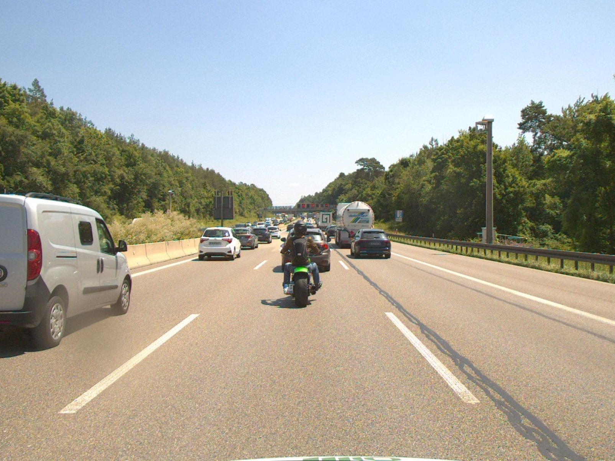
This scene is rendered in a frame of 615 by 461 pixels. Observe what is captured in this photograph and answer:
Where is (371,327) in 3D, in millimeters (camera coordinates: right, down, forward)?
(999, 1442, 9662)

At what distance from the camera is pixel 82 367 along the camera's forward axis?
6.83m

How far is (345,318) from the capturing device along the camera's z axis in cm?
1058

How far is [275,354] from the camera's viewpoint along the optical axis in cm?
763

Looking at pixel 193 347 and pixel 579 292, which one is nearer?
pixel 193 347

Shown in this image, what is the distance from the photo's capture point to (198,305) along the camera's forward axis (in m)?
12.3

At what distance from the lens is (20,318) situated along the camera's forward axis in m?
7.08

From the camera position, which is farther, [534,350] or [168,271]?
[168,271]

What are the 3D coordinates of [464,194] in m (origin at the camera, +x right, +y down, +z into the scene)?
(17.20, -3.71, 67.42)

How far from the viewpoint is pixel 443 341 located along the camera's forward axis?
27.7 feet

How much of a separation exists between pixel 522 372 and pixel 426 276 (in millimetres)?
13400

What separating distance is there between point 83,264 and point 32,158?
71.0m

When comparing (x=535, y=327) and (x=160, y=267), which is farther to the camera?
(x=160, y=267)

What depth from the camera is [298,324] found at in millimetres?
9903

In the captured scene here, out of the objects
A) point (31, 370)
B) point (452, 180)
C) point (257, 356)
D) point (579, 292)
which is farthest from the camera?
point (452, 180)

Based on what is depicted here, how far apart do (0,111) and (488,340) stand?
84.7 m

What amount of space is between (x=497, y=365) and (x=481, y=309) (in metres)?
5.27

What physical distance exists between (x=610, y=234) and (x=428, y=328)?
36047 millimetres

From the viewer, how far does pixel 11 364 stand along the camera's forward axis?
6999 millimetres

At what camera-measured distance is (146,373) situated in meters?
6.60

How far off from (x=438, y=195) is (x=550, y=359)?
72917mm

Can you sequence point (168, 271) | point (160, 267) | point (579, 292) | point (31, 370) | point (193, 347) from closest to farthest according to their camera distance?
point (31, 370), point (193, 347), point (579, 292), point (168, 271), point (160, 267)

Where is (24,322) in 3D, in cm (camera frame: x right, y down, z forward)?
(-324, 101, 717)
